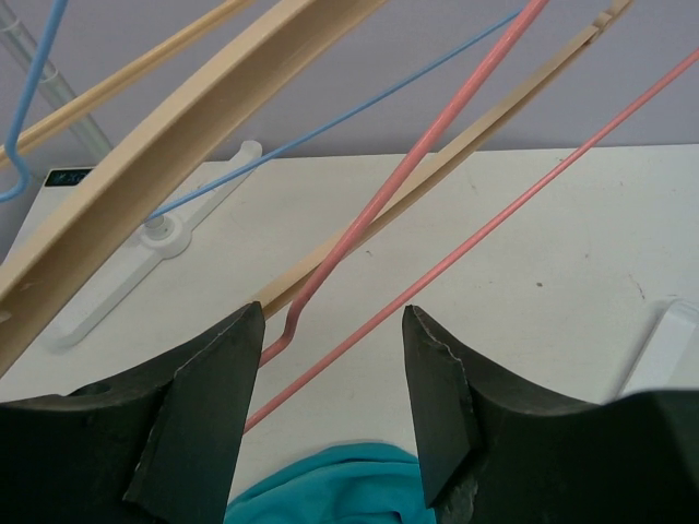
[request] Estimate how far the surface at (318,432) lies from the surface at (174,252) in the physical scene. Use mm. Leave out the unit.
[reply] 300
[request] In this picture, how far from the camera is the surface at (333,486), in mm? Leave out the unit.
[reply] 368
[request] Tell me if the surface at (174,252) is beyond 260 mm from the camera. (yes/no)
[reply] Yes
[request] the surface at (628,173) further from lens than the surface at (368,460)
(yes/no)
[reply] Yes
